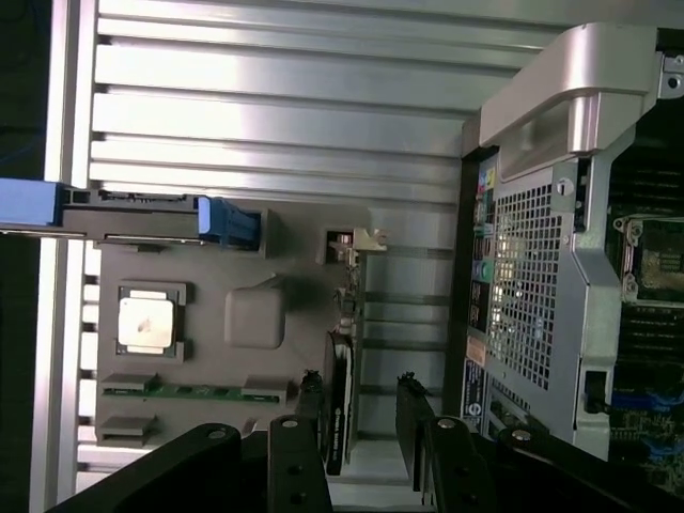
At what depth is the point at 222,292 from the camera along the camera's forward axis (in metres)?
0.345

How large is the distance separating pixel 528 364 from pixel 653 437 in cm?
20.9

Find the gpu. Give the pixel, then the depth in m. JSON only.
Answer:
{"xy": [341, 412], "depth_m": 0.274}

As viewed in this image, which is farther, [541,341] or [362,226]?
[362,226]

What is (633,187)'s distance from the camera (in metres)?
0.338

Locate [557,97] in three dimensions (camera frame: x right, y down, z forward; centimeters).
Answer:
(10.4, -7.9, 20.0)

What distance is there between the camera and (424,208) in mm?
354

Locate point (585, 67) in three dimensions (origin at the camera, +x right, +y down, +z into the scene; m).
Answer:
(0.110, -0.087, 0.187)

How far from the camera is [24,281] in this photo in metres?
1.226

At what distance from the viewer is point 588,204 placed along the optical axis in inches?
8.00

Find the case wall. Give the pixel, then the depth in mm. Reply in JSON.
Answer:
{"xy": [534, 267], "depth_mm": 238}

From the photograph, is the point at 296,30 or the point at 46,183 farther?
the point at 296,30

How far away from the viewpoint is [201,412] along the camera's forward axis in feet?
1.138

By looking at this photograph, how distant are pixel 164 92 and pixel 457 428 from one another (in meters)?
0.351

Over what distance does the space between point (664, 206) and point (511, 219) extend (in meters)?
0.167

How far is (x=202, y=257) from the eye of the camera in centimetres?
34.3

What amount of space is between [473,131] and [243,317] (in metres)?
0.222

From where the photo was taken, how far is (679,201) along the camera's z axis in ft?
1.114
